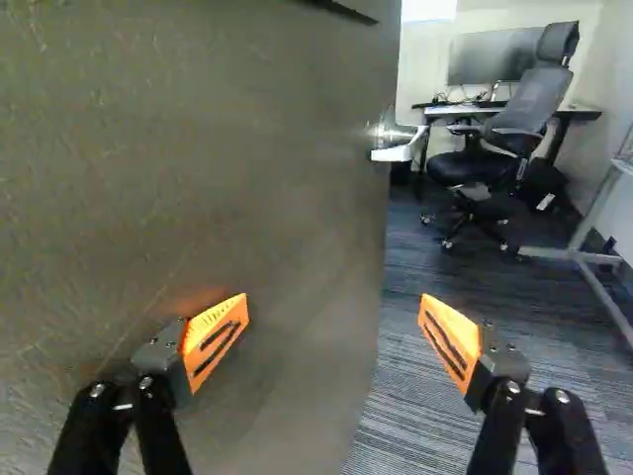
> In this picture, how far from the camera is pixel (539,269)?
Approx. 1.4 meters.
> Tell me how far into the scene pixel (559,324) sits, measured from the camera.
Approx. 1.1 meters.
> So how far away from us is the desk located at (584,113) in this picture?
Approx. 1.6 meters.
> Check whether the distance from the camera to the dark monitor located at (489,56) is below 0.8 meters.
No.
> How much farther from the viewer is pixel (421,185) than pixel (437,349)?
Approx. 2.4 meters.
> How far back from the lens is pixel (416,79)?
Approx. 2.3 meters.
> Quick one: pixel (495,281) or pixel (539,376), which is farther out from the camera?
Pixel (495,281).
